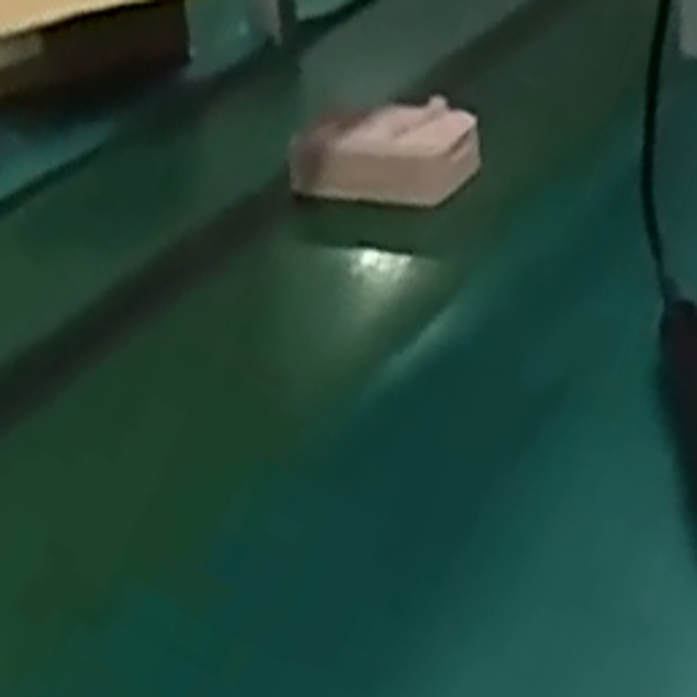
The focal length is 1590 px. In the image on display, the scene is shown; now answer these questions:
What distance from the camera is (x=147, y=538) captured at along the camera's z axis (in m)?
0.846

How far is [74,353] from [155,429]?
0.258ft

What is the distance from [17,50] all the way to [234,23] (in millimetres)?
229

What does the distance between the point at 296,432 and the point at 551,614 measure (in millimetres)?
208

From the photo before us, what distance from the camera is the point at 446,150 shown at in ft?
3.836

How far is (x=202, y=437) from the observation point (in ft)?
2.948

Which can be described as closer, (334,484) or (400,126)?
(334,484)

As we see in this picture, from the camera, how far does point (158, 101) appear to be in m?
1.506

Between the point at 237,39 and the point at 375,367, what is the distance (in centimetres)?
68.4

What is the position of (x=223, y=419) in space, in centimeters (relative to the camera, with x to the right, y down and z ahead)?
(-7.2, 4.0, 91.3)

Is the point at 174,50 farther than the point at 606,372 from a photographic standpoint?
Yes

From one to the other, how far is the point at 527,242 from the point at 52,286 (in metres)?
0.342

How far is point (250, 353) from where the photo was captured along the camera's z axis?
95.4 centimetres

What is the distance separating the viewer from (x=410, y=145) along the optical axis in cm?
117.2

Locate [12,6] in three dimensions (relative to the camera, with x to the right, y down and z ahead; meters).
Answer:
(-0.279, -0.283, 1.323)

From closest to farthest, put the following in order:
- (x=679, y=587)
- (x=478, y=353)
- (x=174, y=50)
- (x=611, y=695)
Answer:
(x=611, y=695) → (x=679, y=587) → (x=478, y=353) → (x=174, y=50)

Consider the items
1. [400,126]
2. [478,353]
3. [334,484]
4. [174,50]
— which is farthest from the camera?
[174,50]

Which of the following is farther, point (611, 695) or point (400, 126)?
point (400, 126)

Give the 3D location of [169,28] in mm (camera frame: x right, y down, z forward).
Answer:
(-162, -289, 1443)

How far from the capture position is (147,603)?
818 mm

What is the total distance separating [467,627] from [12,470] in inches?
10.54

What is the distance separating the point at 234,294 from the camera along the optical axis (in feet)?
3.349

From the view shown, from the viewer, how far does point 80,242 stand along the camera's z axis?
112.2 cm
